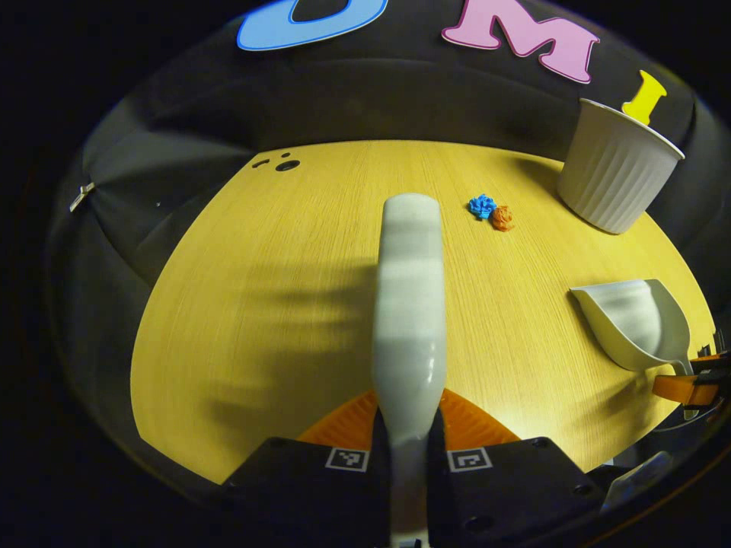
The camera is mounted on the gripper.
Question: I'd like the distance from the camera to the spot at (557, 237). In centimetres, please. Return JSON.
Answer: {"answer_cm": 28.1}

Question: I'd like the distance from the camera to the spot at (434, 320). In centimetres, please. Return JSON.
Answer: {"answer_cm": 10.5}

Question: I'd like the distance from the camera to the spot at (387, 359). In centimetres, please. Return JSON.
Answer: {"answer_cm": 10.0}

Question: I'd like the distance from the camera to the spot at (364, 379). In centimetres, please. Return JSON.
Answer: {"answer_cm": 19.3}

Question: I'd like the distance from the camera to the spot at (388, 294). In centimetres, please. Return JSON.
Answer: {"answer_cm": 11.1}

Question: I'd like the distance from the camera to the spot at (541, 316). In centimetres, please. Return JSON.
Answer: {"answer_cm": 20.9}

